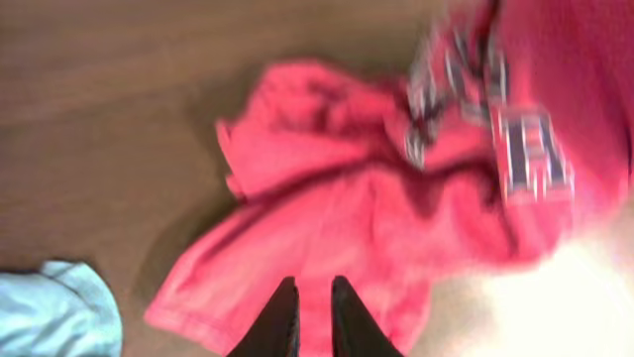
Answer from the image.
[request] What's the lateral misalignment of the pale grey jersey garment located at (60, 320) relative to the jaws?
[reply] Left by 215 mm.
[request] How far apart are the jaw tips and the red garment located at (374, 209)?
[reply] Approx. 179 mm.
[request] How much do I need to move up or down, in my own frame, to center the gripper on the pale grey jersey garment located at (60, 320)?
[reply] Down by 152 mm.
[request] How far ahead of the fingertips, in the direction they point, is the pale grey jersey garment located at (60, 320)?
[reply] Approx. 116 mm.
